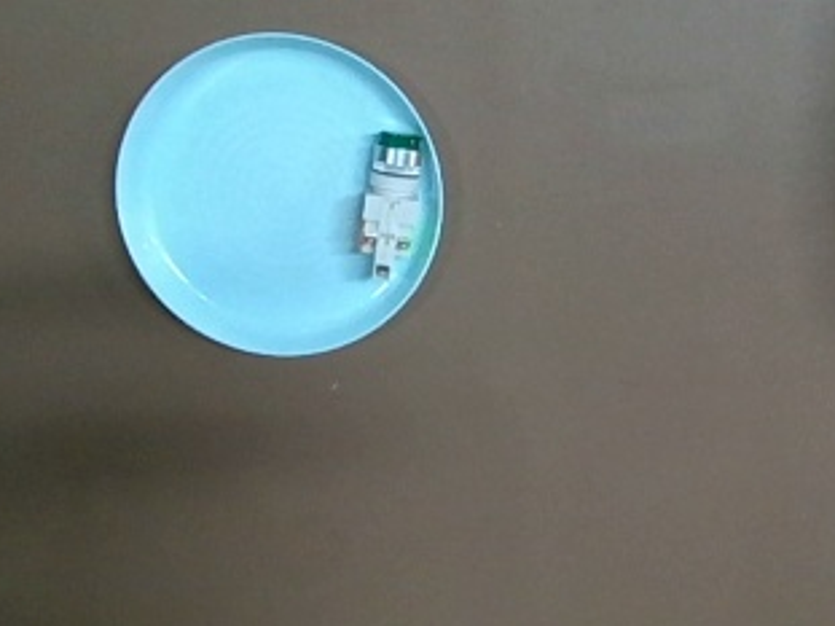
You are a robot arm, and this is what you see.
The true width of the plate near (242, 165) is 184mm.
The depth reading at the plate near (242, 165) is 597mm.
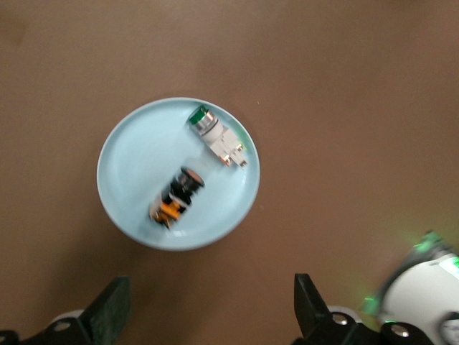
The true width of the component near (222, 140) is 28mm.
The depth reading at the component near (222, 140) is 299mm.
